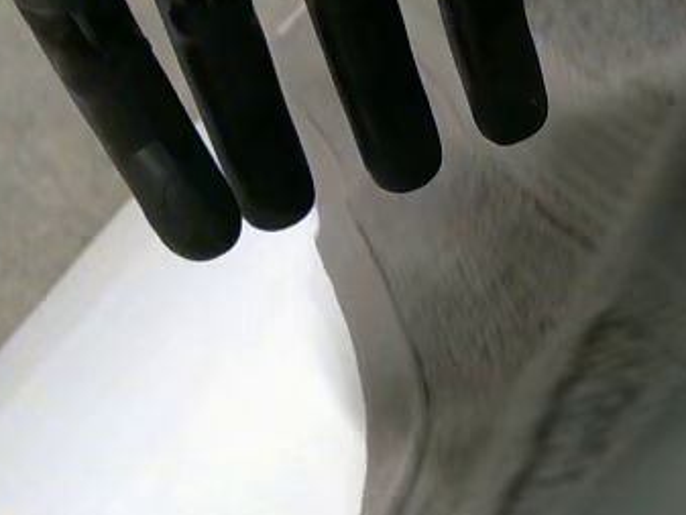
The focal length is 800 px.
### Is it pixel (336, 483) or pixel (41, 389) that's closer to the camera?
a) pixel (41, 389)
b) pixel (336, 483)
b)

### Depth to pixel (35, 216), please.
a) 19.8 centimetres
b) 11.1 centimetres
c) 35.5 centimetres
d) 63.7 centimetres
d)

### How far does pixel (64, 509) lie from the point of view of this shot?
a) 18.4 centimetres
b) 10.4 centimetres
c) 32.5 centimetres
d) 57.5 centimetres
c)

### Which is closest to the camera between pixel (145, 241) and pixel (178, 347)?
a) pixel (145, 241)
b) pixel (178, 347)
b)

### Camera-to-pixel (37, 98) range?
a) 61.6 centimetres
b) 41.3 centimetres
a)

